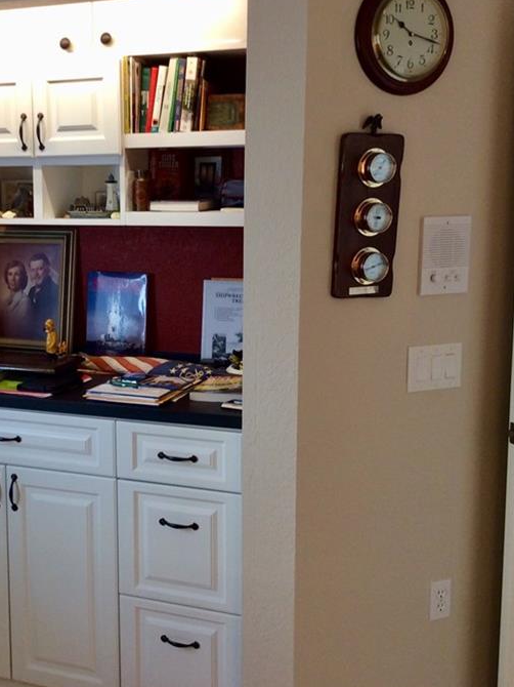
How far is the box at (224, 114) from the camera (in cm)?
273.8
